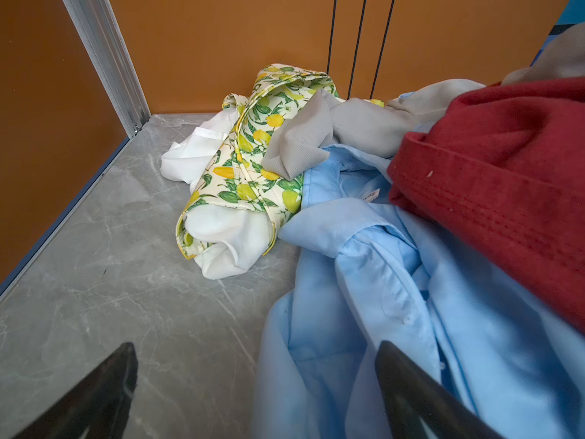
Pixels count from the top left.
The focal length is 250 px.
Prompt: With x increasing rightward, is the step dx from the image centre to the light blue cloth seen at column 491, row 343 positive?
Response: yes

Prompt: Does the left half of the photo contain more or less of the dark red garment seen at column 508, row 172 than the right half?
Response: less

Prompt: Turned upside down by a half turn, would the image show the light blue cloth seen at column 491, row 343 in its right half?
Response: no

